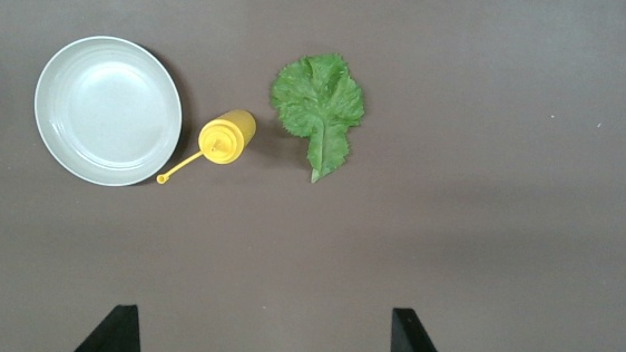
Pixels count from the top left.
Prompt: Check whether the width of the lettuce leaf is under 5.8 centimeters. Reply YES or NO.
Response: NO

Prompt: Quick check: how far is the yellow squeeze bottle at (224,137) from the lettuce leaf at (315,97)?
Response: approximately 17.1 centimeters

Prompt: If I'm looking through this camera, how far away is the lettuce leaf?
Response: approximately 56.5 centimeters

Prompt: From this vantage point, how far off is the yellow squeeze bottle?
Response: approximately 43.8 centimeters

